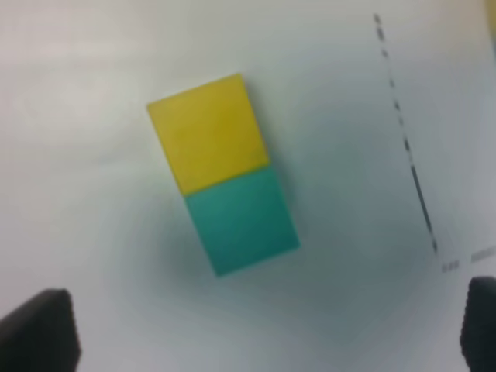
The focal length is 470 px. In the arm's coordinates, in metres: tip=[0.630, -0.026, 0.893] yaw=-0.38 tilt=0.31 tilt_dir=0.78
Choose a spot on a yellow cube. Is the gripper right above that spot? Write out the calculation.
Yellow cube: pixel (205, 124)
Spot straight below the gripper: (212, 212)
Gap right in the image ≈ -0.006 m
Gap up in the image ≈ 0.047 m
Image right, in the arm's axes = (cos(yaw), sin(yaw)) = (cos(-0.38), sin(-0.38)) = (0.929, -0.371)
Image up, in the arm's axes = (-sin(yaw), cos(yaw)) = (0.371, 0.929)
Move = gap right × image right + gap up × image up = -0.006 × (0.929, -0.371) + 0.047 × (0.371, 0.929) = (0.012, 0.046) m
Target = tip + move = (0.630, -0.026) + (0.012, 0.046) = (0.642, 0.020) m
Distance to move = √(0.012² + 0.046²) = 0.048 m
Lined up (within 0.02 m)? 0.048 ≥ 0.02, so no
